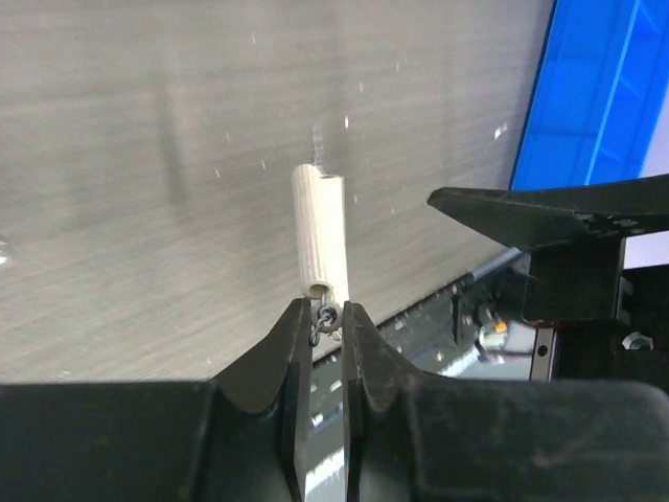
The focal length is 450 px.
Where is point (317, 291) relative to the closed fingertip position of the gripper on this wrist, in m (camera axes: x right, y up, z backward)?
(-0.002, 0.005, -0.007)

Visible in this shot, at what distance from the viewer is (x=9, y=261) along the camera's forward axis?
22.0 cm

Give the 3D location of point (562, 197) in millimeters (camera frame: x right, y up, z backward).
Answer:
(103, 24, -203)

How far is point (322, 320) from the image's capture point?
0.147m

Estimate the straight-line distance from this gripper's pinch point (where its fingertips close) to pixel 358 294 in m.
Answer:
0.257

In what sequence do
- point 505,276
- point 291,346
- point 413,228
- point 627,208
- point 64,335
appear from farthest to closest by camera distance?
point 505,276 > point 413,228 > point 64,335 > point 627,208 > point 291,346

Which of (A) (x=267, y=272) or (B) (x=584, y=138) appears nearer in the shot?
(A) (x=267, y=272)

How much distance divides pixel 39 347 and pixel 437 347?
393 millimetres

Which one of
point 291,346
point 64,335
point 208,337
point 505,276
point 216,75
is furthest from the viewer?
point 505,276

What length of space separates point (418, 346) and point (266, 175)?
0.896 ft

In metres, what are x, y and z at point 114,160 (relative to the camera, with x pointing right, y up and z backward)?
(-0.118, 0.049, -0.241)

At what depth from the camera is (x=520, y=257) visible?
23.31 inches

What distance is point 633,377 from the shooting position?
0.606 feet

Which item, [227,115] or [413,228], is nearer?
[227,115]

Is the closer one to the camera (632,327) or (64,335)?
(632,327)

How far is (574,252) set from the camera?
22.8 centimetres

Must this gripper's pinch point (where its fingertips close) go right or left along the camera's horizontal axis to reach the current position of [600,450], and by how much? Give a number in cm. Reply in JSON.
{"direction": "right", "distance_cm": 2.3}

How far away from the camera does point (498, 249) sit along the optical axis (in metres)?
0.564

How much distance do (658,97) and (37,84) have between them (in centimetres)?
69.1

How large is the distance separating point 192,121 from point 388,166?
0.590 ft

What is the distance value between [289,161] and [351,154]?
0.200 feet

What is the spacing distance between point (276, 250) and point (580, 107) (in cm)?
38.1

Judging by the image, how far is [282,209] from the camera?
1.066 ft

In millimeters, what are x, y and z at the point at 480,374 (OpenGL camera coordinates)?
(199, -169, -616)

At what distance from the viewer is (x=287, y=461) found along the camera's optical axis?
0.069 metres

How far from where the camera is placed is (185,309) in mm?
292

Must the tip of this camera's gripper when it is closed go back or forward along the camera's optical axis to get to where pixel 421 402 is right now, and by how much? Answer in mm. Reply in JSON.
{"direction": "back", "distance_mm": 115}
